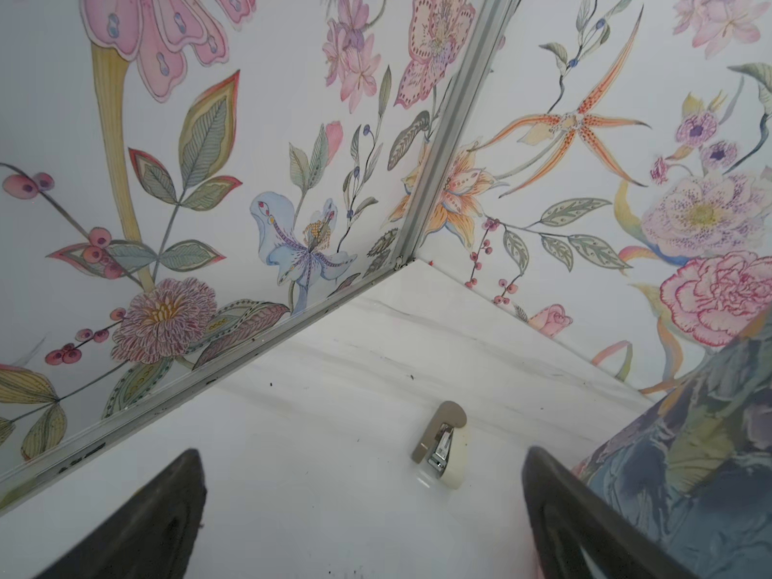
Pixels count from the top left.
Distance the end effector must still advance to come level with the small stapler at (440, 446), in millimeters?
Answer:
127 millimeters
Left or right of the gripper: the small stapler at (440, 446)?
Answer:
right
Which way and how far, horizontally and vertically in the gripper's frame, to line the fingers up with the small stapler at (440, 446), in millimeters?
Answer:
67 millimeters right and 153 millimeters down
